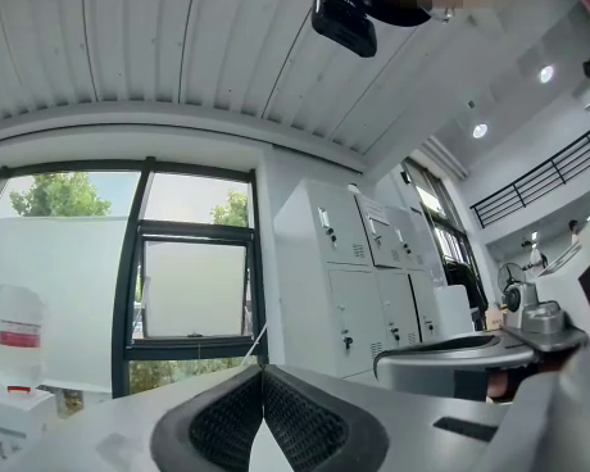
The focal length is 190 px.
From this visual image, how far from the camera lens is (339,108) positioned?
1716mm

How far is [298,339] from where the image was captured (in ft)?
2.729

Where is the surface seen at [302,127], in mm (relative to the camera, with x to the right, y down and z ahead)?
(93, -1064, 1855)

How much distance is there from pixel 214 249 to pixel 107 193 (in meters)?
1.017

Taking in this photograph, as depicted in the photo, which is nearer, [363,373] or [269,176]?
[363,373]

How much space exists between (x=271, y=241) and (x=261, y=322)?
0.545 meters

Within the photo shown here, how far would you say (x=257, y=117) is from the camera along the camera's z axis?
1643 mm

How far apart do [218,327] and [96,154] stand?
5.895 ft

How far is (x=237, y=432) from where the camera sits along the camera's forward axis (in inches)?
2.20

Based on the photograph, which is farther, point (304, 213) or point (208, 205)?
point (208, 205)

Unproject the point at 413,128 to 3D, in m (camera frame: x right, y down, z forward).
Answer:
(1.144, -1.039, 1.700)

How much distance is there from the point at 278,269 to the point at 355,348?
60.0cm

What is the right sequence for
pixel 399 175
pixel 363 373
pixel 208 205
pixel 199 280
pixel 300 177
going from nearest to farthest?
1. pixel 363 373
2. pixel 199 280
3. pixel 208 205
4. pixel 300 177
5. pixel 399 175

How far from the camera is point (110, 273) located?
2.932ft

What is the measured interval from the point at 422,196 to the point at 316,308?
4146mm

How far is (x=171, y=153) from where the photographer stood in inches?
55.29

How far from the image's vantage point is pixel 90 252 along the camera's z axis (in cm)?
87.7

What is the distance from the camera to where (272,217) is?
1.320 m

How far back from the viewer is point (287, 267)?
40.25 inches

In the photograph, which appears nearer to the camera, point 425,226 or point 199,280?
point 199,280

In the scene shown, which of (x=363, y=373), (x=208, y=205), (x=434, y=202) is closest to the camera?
(x=363, y=373)

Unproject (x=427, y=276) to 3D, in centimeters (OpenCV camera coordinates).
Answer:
(86.3, 22.7, 115.1)

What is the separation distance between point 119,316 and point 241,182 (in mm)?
1462
